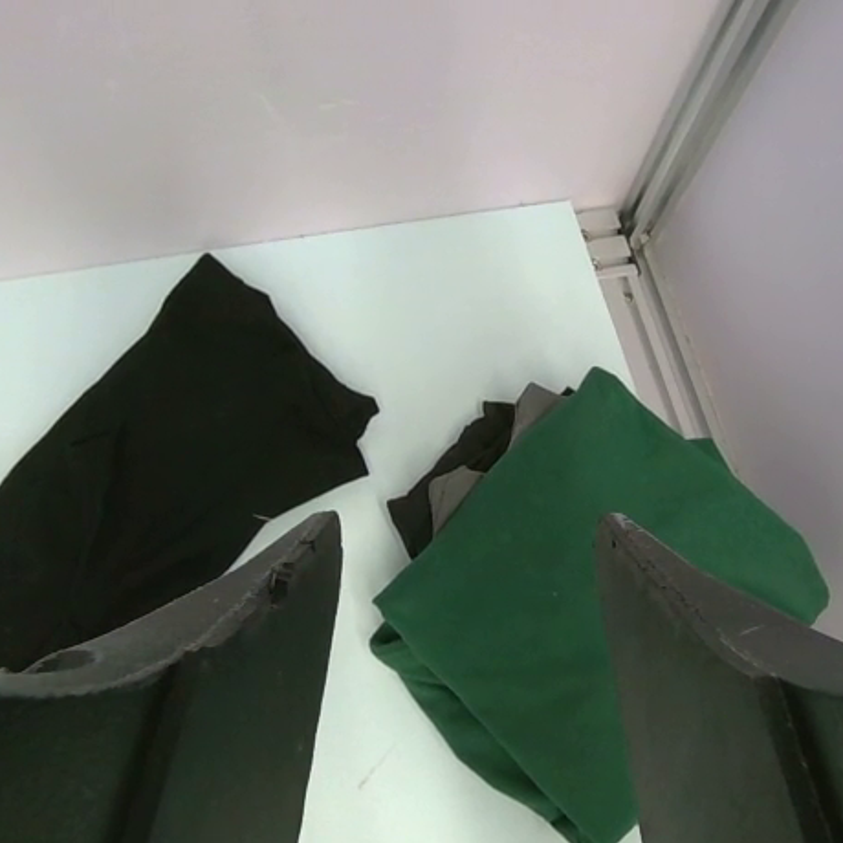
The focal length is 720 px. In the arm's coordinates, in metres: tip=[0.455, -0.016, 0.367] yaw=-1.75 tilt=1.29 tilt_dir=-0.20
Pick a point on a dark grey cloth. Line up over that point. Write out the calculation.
Dark grey cloth: pixel (455, 495)
Where the gripper would land: (425, 666)
Error right in the picture ≈ 0.016 m
Error up in the picture ≈ 0.102 m
Picture right, in the arm's axes = (cos(yaw), sin(yaw)) = (cos(-1.75), sin(-1.75)) = (-0.178, -0.984)
Picture up, in the arm's axes = (-sin(yaw), cos(yaw)) = (0.984, -0.178)
Move = error right × picture right + error up × picture up = 0.016 × (-0.178, -0.984) + 0.102 × (0.984, -0.178) = (0.098, -0.034) m
Target = tip + move = (0.455, -0.016) + (0.098, -0.034) = (0.553, -0.050) m
Length of the move = √(0.098² + (-0.034)²) = 0.104 m
Lined up to begin with (within 0.02 m)? 0.104 ≥ 0.02, so no
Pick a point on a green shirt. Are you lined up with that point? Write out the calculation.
Green shirt: pixel (541, 550)
Where the gripper would land: (425, 666)
Error right in the picture ≈ 0.064 m
Error up in the picture ≈ 0.062 m
Picture right, in the arm's axes = (cos(yaw), sin(yaw)) = (cos(-1.75), sin(-1.75)) = (-0.178, -0.984)
Picture up, in the arm's axes = (-sin(yaw), cos(yaw)) = (0.984, -0.178)
Move = error right × picture right + error up × picture up = 0.064 × (-0.178, -0.984) + 0.062 × (0.984, -0.178) = (0.050, -0.074) m
Target = tip + move = (0.455, -0.016) + (0.050, -0.074) = (0.505, -0.090) m
Length of the move = √(0.050² + (-0.074)²) = 0.089 m
Lined up (within 0.02 m)? 0.089 ≥ 0.02, so no
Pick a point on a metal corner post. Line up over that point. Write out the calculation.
Metal corner post: pixel (693, 103)
Where the gripper would land: (425, 666)
Error right in the picture ≈ 0.170 m
Error up in the picture ≈ 0.359 m
Picture right, in the arm's axes = (cos(yaw), sin(yaw)) = (cos(-1.75), sin(-1.75)) = (-0.178, -0.984)
Picture up, in the arm's axes = (-sin(yaw), cos(yaw)) = (0.984, -0.178)
Move = error right × picture right + error up × picture up = 0.170 × (-0.178, -0.984) + 0.359 × (0.984, -0.178) = (0.323, -0.231) m
Target = tip + move = (0.455, -0.016) + (0.323, -0.231) = (0.778, -0.247) m
Length of the move = √(0.323² + (-0.231)²) = 0.397 m
Lined up to begin with (within 0.02 m)? 0.397 ≥ 0.02, so no
